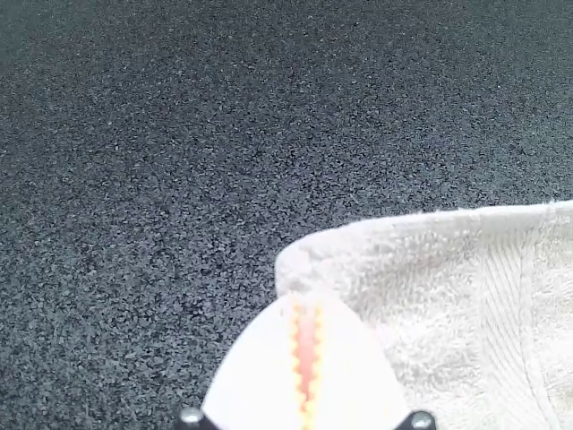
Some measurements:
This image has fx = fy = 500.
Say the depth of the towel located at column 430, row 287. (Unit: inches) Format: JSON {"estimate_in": 6.4}
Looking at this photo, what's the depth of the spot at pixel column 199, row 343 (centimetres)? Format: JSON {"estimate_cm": 15.7}
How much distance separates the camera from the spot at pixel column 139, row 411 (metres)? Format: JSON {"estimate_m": 0.141}
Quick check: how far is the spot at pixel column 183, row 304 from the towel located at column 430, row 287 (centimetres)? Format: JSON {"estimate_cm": 8.5}
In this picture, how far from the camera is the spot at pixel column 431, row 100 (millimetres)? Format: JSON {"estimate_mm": 233}
